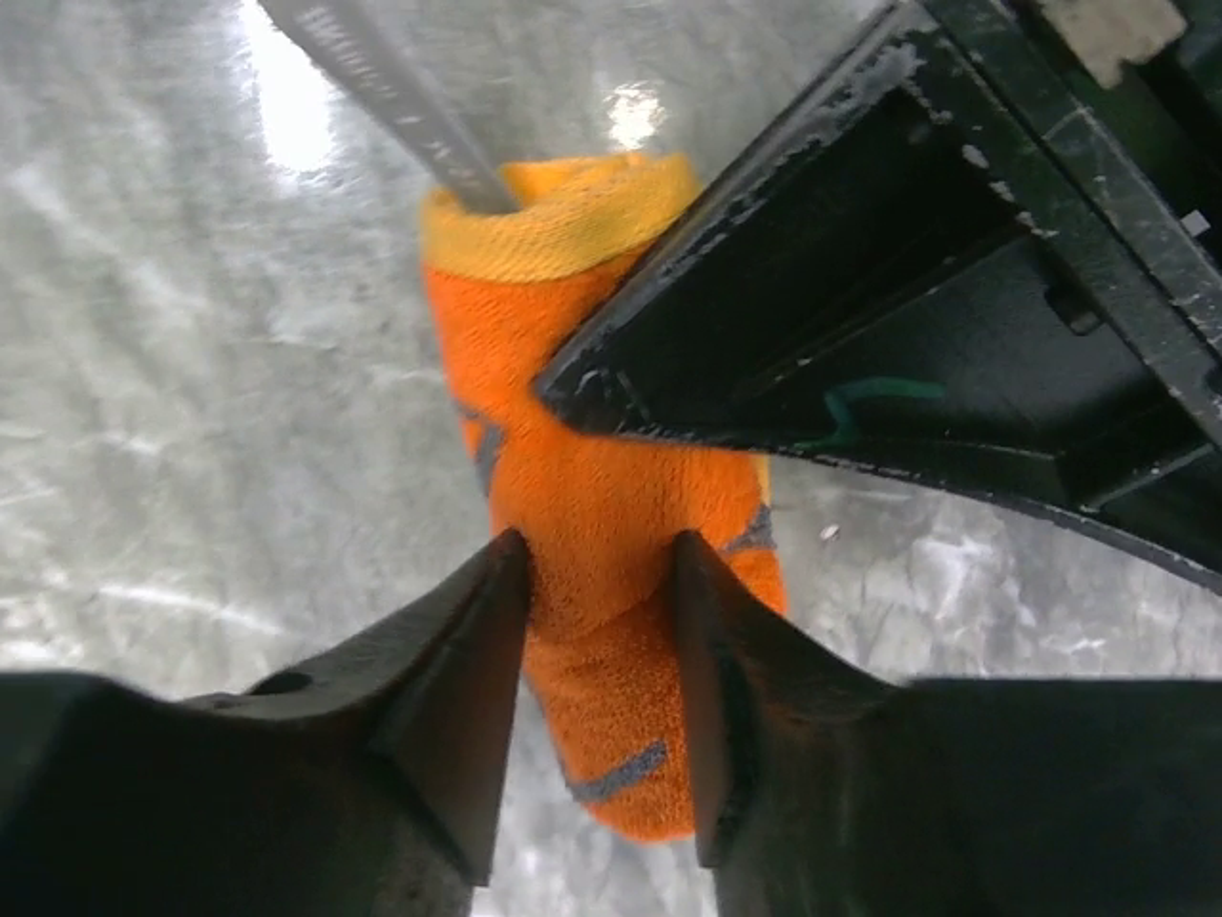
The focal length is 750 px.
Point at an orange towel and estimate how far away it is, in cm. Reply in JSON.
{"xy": [600, 507], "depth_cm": 13.1}
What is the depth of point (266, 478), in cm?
16.7
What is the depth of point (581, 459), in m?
0.13
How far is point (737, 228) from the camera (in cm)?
9.9
